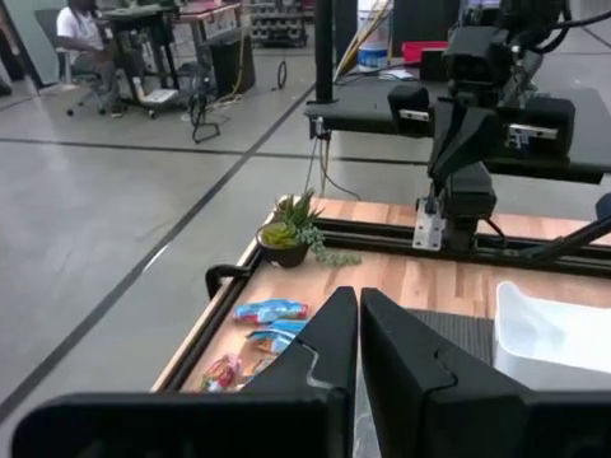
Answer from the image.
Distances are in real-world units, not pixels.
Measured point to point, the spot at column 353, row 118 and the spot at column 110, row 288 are 1.635 m apart.
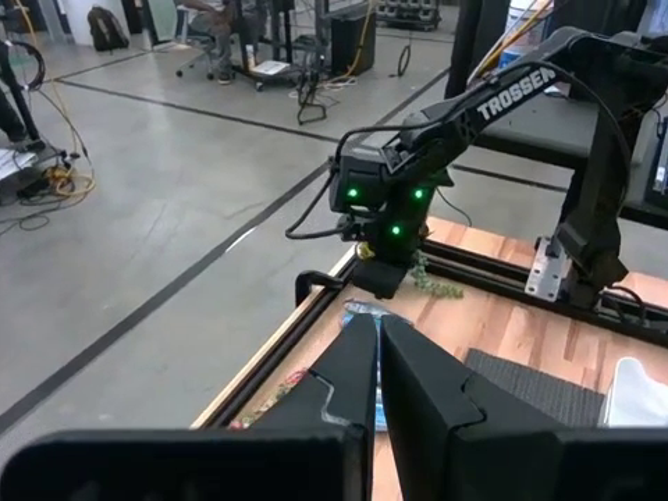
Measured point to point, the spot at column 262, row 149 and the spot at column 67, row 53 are 3.672 m apart.
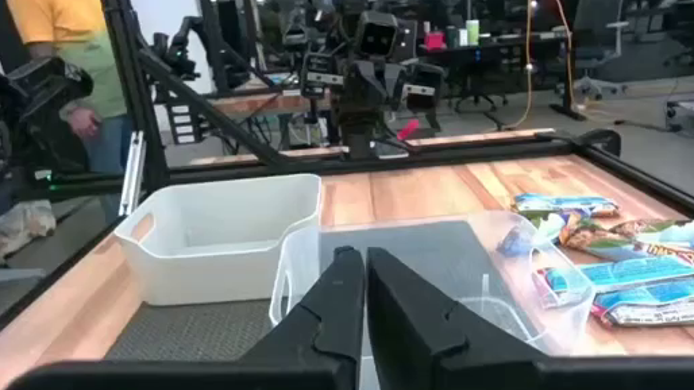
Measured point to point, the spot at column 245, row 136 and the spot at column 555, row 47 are 4.699 m apart.
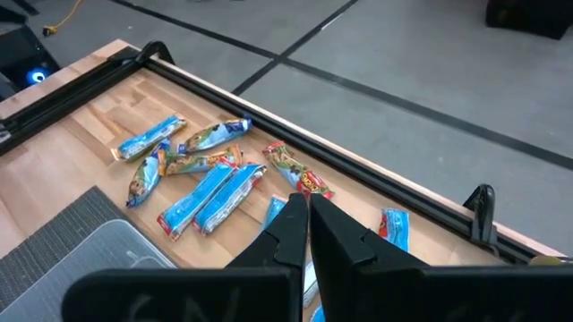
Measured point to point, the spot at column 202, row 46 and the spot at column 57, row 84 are 1.906 m apart.
